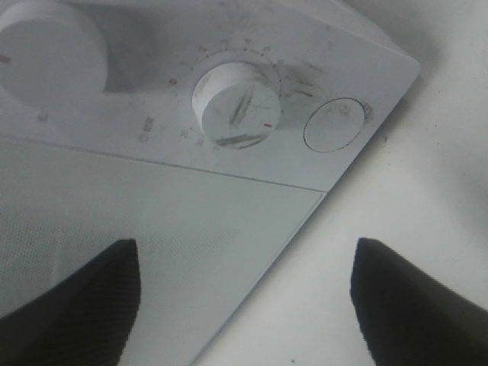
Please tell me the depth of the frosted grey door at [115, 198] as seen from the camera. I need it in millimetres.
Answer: 198 mm
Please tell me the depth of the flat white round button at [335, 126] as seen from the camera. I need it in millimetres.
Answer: 204 mm
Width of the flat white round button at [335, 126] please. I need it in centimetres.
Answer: 3.4 cm
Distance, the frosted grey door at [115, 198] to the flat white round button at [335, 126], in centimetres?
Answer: 12.2 cm
